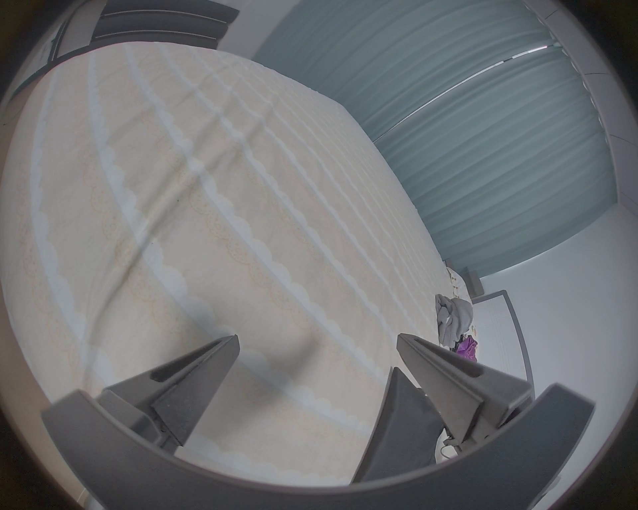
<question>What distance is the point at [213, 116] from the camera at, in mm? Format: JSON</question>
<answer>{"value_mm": 168}</answer>
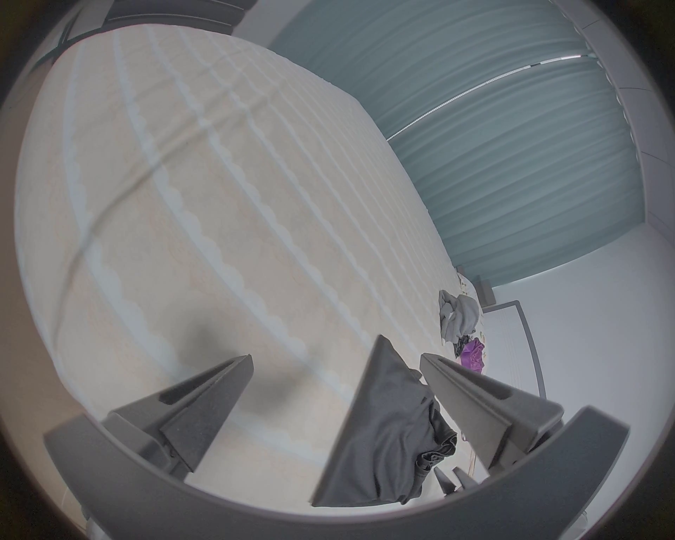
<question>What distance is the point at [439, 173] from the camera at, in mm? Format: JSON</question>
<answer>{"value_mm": 1221}</answer>
